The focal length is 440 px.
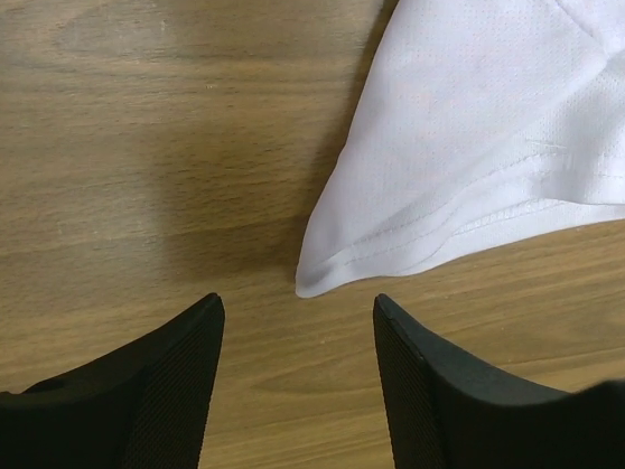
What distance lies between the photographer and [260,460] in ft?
0.702

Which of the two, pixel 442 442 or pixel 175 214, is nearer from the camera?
pixel 442 442

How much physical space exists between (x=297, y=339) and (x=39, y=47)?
5.38 inches

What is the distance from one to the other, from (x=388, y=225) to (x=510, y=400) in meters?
0.109

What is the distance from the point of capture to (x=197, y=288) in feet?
0.552

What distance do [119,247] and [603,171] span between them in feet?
0.625

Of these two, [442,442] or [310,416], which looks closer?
[442,442]

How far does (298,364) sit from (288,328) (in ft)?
0.067

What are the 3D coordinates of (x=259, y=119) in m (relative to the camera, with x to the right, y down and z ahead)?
(-0.018, -0.038, 0.147)

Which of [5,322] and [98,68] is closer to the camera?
[98,68]

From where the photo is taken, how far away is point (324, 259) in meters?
0.166

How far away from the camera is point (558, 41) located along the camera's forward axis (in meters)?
0.152

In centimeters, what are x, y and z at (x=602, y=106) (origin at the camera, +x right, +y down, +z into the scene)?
(11.0, -4.8, 16.6)

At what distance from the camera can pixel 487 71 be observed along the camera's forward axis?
0.151 meters

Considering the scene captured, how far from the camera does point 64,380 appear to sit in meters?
0.077

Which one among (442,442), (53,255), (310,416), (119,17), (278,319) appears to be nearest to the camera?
(442,442)

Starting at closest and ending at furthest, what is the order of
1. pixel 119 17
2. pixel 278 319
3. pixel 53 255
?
pixel 119 17
pixel 53 255
pixel 278 319

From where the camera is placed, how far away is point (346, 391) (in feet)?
0.672

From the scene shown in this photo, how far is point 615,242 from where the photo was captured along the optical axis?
19.7cm

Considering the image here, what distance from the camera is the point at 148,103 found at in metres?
0.139

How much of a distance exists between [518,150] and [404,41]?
0.062m

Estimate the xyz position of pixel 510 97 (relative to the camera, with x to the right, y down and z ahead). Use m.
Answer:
(0.070, -0.049, 0.157)

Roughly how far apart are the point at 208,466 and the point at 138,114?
16.7 centimetres
